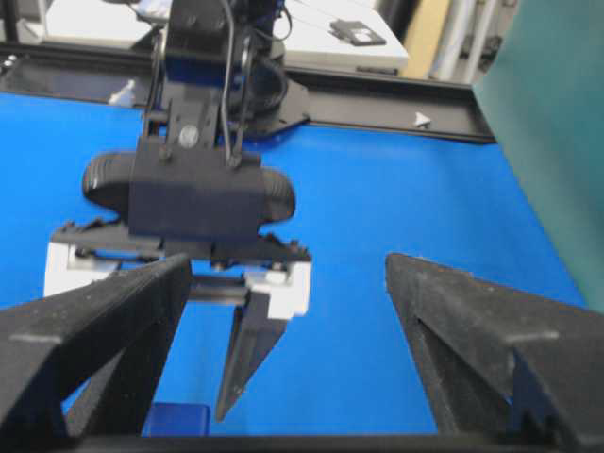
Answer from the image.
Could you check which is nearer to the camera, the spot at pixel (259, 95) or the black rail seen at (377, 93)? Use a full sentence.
Between the spot at pixel (259, 95) and the black rail seen at (377, 93), the one that comes first in depth is the spot at pixel (259, 95).
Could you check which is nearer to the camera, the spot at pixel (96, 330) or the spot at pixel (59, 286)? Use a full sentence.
Between the spot at pixel (96, 330) and the spot at pixel (59, 286), the one that comes first in depth is the spot at pixel (96, 330).
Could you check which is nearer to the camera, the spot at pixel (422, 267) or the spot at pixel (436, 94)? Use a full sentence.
Between the spot at pixel (422, 267) and the spot at pixel (436, 94), the one that comes first in depth is the spot at pixel (422, 267).
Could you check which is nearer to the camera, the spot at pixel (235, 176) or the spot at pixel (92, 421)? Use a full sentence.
Between the spot at pixel (235, 176) and the spot at pixel (92, 421), the one that comes first in depth is the spot at pixel (92, 421).
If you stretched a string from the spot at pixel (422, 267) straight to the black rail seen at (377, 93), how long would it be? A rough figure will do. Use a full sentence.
From the spot at pixel (422, 267) to the black rail seen at (377, 93) it is 76 centimeters.
